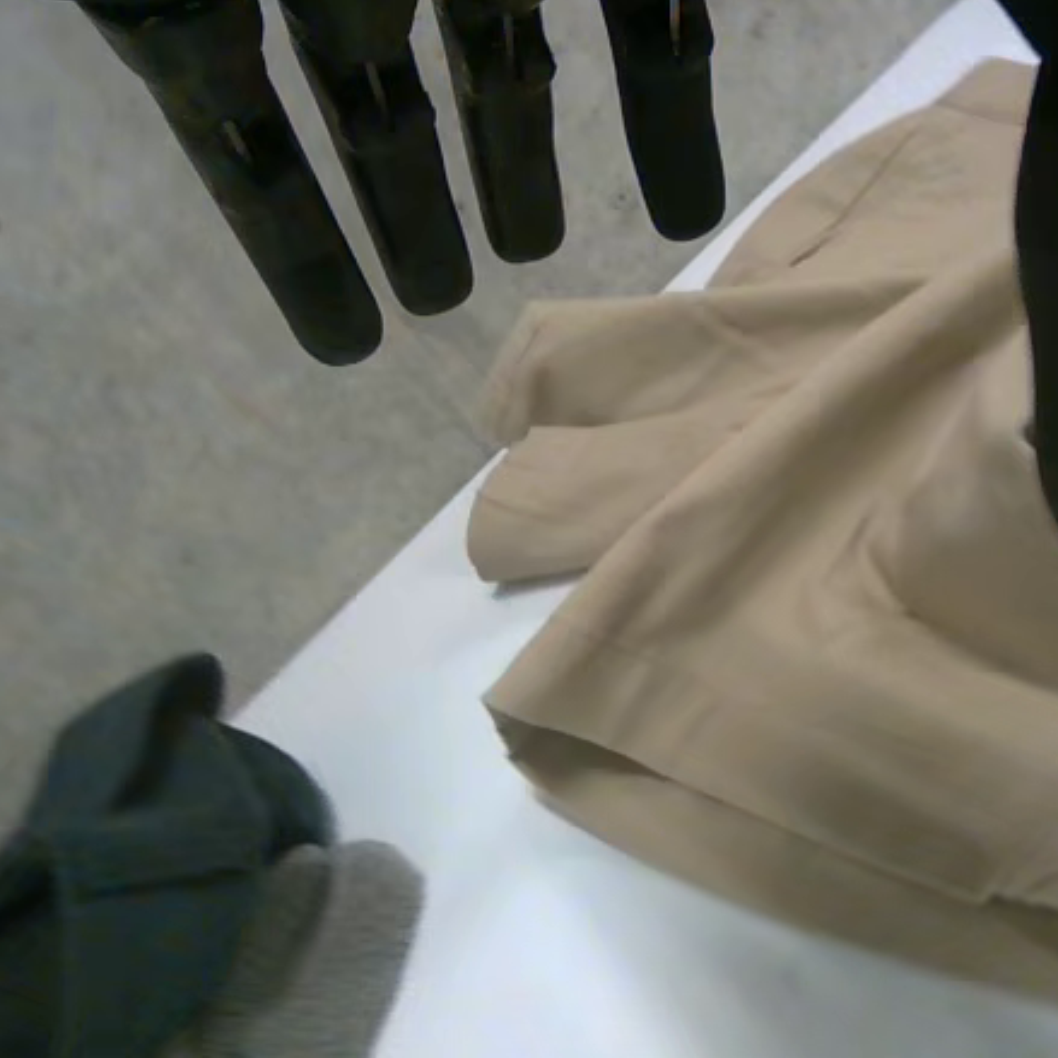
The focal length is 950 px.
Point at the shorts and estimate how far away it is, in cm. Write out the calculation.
Location: (114, 868)
Endpoints: (16, 829), (231, 985)
Apparent size = sqrt((231 - 16)**2 + (985 - 829)**2) = 266 px
True size ~ 8.3 cm
Distance from the camera = focal length * true size / apparent size = 950 * 8.3 / 266 = 29.6 cm
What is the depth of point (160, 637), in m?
0.627
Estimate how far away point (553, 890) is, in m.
0.312
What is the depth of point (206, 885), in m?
0.291
